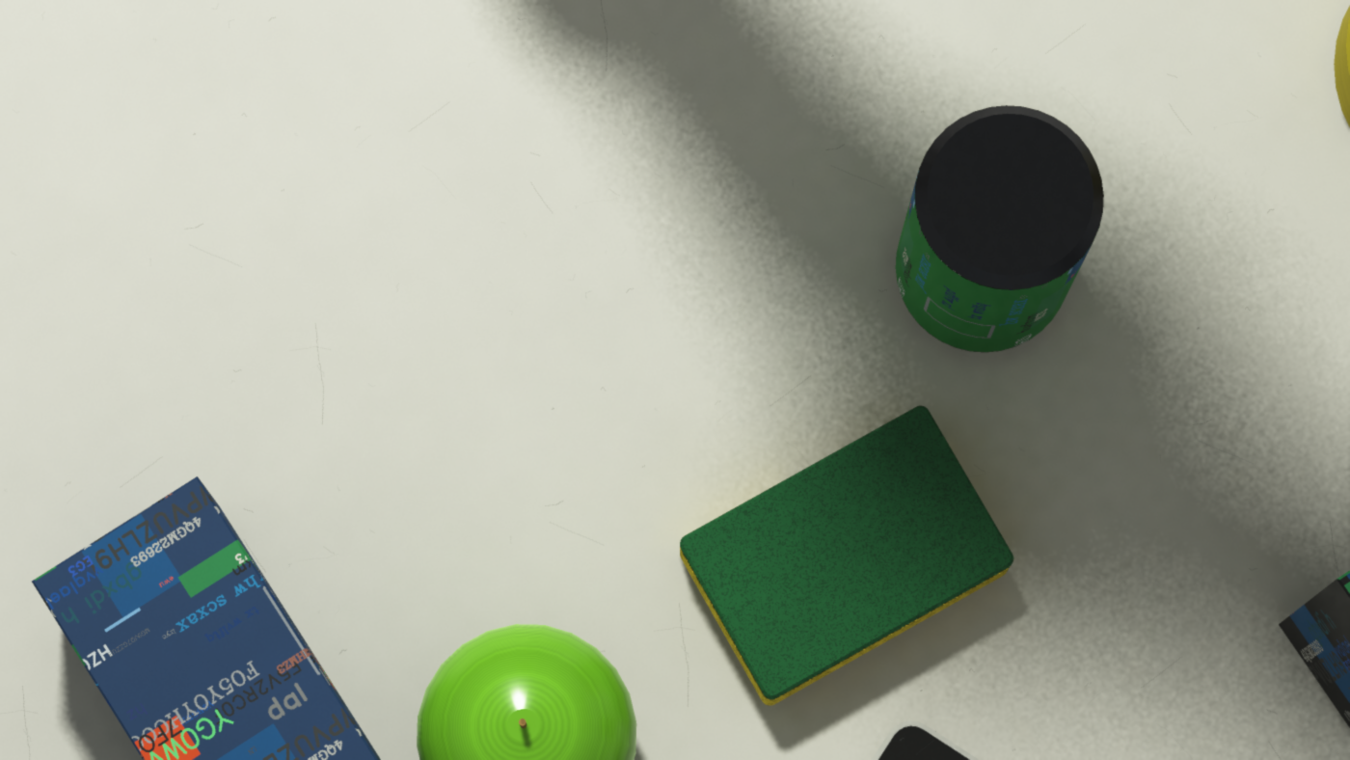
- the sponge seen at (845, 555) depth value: 1.4 m.
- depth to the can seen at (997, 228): 1.3 m.
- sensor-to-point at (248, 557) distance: 1.4 m.
